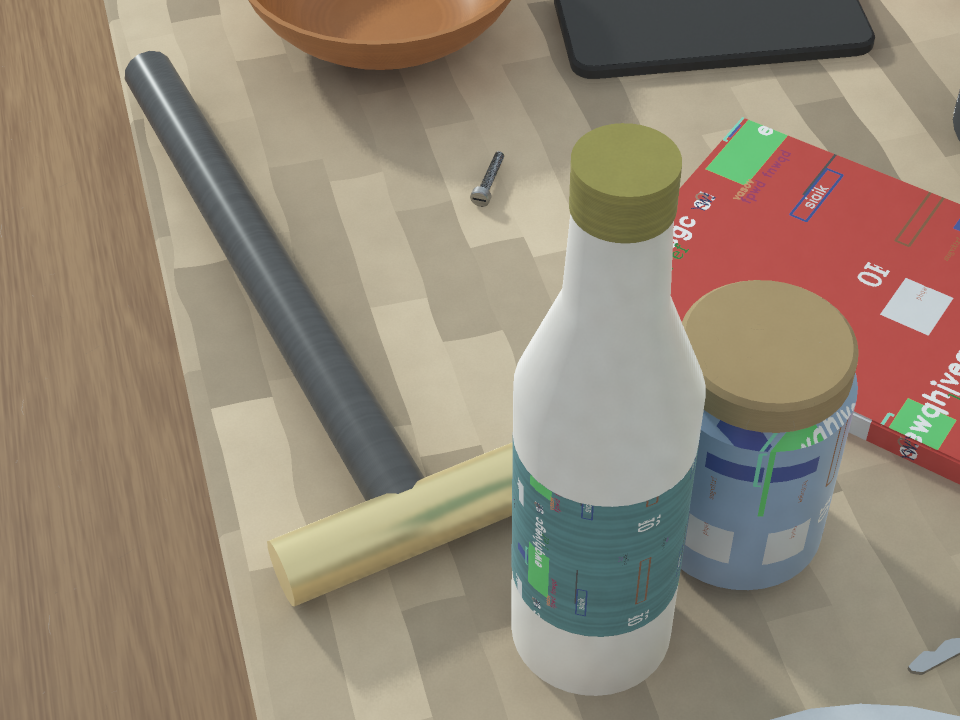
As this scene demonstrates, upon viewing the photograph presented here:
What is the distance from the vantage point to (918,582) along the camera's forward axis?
24.27 inches

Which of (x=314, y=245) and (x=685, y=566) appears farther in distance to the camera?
(x=314, y=245)

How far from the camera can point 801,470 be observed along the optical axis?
55.6cm

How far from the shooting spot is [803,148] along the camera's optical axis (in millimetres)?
766

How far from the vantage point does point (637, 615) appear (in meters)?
0.551

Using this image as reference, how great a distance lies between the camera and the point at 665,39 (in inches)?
32.71

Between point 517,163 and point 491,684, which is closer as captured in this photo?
point 491,684

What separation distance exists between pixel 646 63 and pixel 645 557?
36.5 cm

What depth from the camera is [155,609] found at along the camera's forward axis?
1.444 meters

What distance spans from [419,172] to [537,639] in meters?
0.283

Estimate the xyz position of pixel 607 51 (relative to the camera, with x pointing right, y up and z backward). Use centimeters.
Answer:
(6.5, 15.8, -82.5)

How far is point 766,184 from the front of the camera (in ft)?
2.460

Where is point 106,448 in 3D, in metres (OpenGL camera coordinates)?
(-0.364, -0.086, -1.568)

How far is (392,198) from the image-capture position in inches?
30.09

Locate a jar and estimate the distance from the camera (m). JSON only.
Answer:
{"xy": [766, 430], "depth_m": 0.541}

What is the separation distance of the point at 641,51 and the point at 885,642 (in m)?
0.353

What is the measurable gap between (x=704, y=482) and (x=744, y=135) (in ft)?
0.847

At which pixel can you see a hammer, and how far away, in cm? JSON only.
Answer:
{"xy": [323, 375], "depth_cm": 65.7}

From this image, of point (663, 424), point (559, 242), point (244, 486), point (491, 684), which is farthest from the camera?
point (559, 242)
